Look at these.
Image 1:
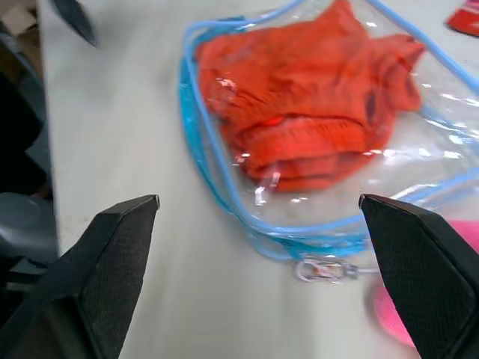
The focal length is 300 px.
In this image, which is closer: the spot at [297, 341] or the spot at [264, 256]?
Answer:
the spot at [297, 341]
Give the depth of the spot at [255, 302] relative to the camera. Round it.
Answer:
18 cm
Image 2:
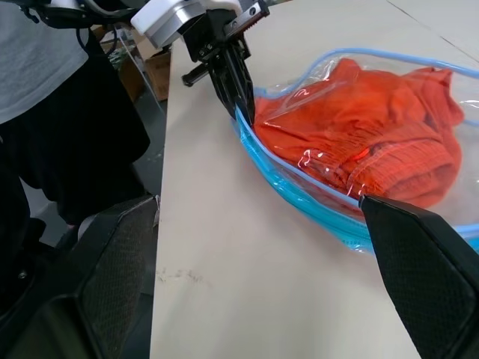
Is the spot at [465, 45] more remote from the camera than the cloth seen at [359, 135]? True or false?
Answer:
true
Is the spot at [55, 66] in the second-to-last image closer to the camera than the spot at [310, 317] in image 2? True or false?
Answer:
false
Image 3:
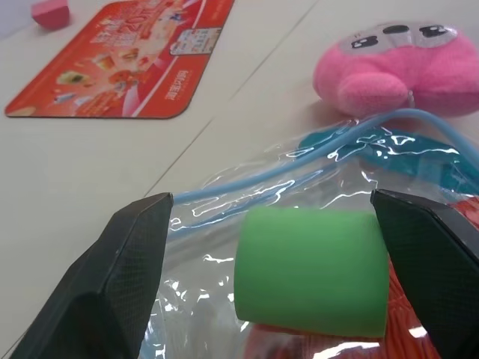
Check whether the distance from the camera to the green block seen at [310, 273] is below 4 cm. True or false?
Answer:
false
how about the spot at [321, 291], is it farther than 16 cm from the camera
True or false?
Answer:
false
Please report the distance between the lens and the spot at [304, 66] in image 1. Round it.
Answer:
23 cm
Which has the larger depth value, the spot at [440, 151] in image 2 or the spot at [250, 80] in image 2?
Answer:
the spot at [250, 80] in image 2
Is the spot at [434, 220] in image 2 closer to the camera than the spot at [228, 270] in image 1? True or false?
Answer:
true
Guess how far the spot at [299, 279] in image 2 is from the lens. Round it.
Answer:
22 cm
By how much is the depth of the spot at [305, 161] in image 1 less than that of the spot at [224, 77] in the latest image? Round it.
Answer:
9 cm
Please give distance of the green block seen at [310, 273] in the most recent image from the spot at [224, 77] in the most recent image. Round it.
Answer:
25 cm
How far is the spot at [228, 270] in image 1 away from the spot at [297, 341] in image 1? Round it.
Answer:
6 cm
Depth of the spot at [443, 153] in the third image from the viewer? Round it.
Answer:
16 cm
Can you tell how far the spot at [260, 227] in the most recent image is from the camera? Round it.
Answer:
10 cm
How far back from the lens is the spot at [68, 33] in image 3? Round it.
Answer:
45 cm
